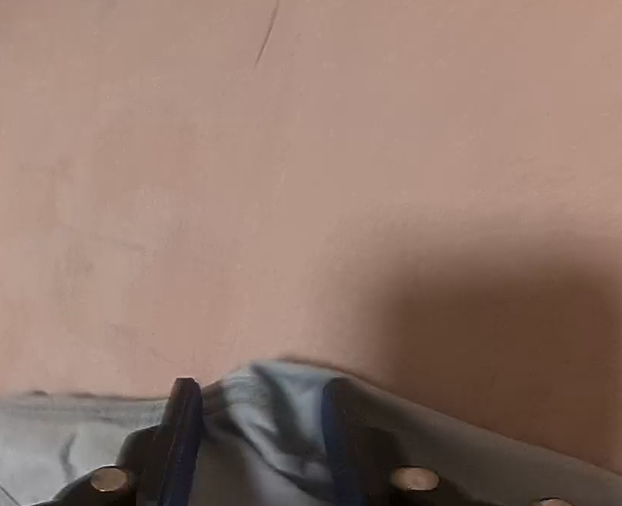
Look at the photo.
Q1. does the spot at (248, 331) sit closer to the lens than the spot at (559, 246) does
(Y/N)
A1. N.

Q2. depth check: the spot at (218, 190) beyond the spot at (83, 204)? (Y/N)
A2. N.

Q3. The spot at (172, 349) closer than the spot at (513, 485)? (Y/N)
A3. N.

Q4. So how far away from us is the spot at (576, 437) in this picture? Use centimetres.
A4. 10 cm.

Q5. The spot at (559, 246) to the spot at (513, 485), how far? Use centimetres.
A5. 6 cm.

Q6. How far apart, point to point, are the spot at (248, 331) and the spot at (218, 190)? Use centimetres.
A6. 6 cm.

